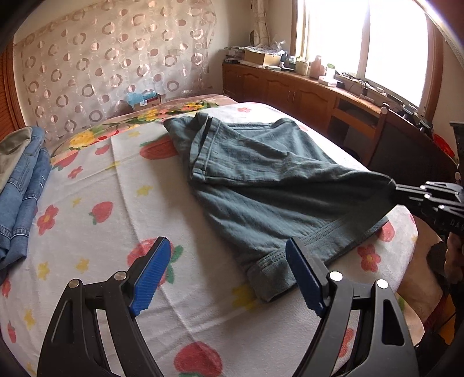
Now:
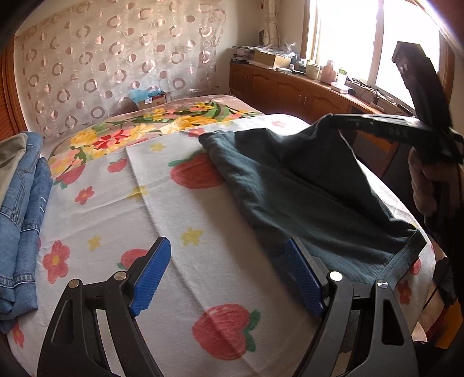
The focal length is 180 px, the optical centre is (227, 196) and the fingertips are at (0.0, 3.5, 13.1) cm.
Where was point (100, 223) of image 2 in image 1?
[83, 188]
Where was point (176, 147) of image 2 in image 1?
[149, 133]
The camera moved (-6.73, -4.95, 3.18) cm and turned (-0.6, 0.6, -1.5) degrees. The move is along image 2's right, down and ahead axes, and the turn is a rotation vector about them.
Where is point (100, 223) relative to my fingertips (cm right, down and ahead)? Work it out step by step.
Same point in image 1: (83, 188)
Lens distortion: too large to triangulate
Estimated depth ≈ 16.6 cm
Right of the camera ≈ -14.5 cm
Down from the camera ≈ 3.1 cm
From the fingertips = (right, down, depth) − fingertips = (-14.5, 3.1, 16.6) − (0.0, 3.5, 13.1) = (-14.5, -0.4, 3.5) cm
Between the fingers? no
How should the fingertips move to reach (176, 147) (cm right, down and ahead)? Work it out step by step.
Same point in image 1: (149, 133)
Lens distortion: too large to triangulate
Estimated depth ≈ 26.5 cm
Right of the camera ≈ -8.0 cm
Down from the camera ≈ -7.7 cm
From the fingertips = (right, down, depth) − fingertips = (-8.0, -7.7, 26.5) − (0.0, 3.5, 13.1) = (-8.0, -11.2, 13.4) cm
Between the fingers? no
